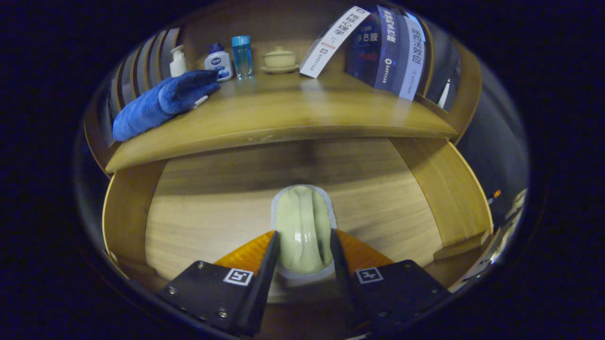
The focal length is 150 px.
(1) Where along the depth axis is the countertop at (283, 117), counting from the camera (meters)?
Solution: 0.120 m
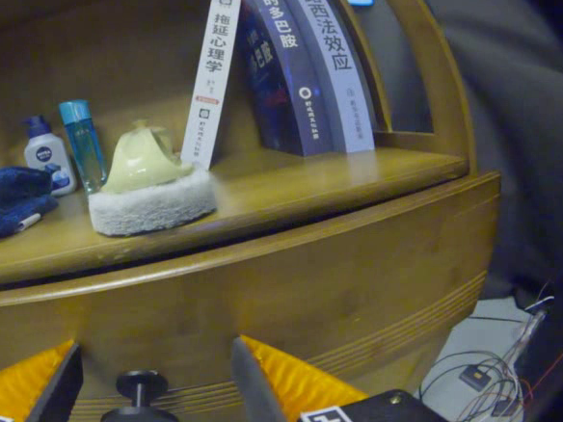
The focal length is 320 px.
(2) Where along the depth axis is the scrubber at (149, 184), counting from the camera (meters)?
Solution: 0.151 m
